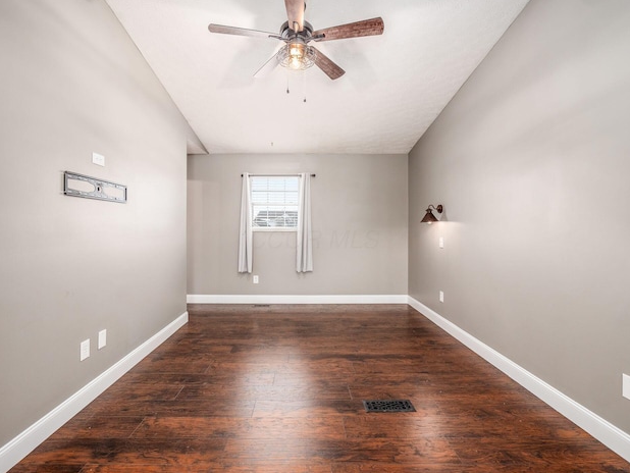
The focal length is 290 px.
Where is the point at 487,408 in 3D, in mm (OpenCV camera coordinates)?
(1107, 1102, 1861)

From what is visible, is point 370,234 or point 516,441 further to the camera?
point 370,234

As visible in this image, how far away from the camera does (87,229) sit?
6.36 ft

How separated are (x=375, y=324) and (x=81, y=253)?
306 centimetres

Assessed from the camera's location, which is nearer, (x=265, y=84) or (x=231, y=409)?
(x=231, y=409)

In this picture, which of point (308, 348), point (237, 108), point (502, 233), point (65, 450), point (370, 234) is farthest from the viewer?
point (370, 234)

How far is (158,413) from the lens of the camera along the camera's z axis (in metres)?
1.80

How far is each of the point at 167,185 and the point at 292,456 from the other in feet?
9.14

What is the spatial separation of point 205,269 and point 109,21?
3.33 meters

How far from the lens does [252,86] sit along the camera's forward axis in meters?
3.10

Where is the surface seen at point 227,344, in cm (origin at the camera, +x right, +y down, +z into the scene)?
(-89, 110, 296)

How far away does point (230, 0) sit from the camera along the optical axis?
7.04 ft

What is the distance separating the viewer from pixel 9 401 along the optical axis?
4.60 ft

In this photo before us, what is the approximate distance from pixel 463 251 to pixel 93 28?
3.63 meters

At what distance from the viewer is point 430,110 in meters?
3.54

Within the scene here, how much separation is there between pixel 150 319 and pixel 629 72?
3.78m

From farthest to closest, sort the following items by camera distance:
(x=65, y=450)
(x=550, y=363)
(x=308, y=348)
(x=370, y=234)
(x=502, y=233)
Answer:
1. (x=370, y=234)
2. (x=308, y=348)
3. (x=502, y=233)
4. (x=550, y=363)
5. (x=65, y=450)

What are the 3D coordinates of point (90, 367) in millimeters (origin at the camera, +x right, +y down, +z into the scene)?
(-1530, 892, 1966)

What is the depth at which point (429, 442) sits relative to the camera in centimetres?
154

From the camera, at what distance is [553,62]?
1.91 meters

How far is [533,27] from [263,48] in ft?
6.86

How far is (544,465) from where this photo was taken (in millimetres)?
1392

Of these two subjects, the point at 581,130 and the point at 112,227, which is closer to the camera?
the point at 581,130
